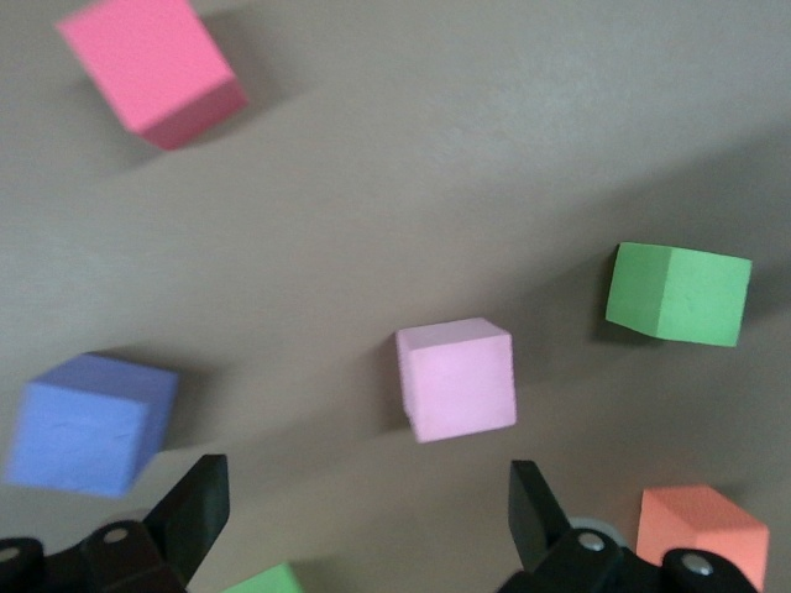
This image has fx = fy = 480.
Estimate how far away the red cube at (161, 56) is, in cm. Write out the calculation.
True span ~ 6.2 cm
Edge pixels: (103, 96), (205, 28)
Apparent span = sqrt((205 - 103)**2 + (96 - 28)**2) = 123 px
Distance from the camera = focal length * true span / apparent span = 480 * 6.2 / 123 = 24.2 cm
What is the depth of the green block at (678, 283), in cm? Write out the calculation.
True span ~ 6.1 cm
Edge pixels: (669, 340), (685, 248)
Apparent span = sqrt((685 - 669)**2 + (340 - 248)**2) = 93 px
Distance from the camera = focal length * true span / apparent span = 480 * 6.1 / 93 = 31.5 cm
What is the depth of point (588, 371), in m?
0.37
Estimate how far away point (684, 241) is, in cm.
37.0
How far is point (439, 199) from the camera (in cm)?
33.5
